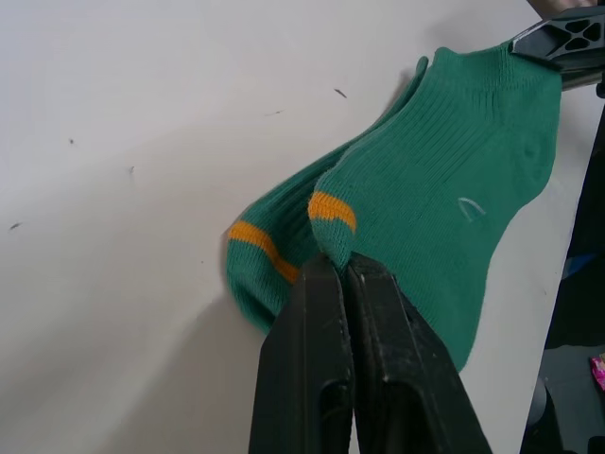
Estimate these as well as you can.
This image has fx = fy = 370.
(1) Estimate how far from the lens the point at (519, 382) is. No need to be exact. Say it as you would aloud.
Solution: seventeen centimetres
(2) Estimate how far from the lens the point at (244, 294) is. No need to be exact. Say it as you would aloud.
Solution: eleven centimetres
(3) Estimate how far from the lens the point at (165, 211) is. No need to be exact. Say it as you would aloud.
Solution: twelve centimetres
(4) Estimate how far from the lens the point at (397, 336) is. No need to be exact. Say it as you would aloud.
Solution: six centimetres
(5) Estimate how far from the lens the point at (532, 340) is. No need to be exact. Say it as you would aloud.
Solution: nineteen centimetres
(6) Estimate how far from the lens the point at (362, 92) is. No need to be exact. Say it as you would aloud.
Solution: twenty centimetres
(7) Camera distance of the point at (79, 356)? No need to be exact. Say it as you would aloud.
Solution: nine centimetres
